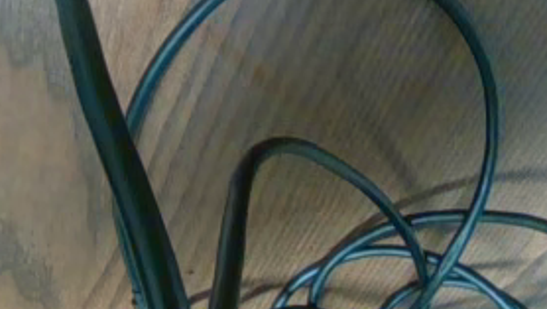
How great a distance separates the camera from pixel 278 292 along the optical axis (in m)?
0.266

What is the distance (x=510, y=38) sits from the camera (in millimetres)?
218

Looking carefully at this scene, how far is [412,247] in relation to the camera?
0.830 ft

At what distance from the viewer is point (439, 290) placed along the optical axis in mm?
290

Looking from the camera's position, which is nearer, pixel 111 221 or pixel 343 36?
pixel 343 36

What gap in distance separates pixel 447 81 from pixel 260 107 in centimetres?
6.3

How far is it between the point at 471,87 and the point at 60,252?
15.5 cm

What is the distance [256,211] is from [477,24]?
3.79 inches

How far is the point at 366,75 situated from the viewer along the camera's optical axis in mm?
212

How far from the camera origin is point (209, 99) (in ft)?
0.666

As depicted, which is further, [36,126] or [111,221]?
[111,221]

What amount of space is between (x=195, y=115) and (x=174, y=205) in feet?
0.125

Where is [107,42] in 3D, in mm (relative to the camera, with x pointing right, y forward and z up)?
(-49, 183, 33)

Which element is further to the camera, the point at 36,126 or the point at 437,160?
the point at 437,160

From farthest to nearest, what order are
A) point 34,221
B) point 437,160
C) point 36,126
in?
point 437,160 > point 34,221 > point 36,126

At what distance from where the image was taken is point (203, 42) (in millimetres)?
191

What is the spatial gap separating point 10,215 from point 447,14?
157 millimetres

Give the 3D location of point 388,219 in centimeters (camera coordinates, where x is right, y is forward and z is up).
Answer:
(4.2, 24.5, -2.5)

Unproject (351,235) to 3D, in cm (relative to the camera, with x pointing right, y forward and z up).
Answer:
(3.0, 25.5, -3.2)

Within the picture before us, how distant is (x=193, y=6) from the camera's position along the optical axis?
184mm

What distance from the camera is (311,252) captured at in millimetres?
257

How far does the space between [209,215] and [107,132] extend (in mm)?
144

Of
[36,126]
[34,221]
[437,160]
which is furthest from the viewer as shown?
[437,160]
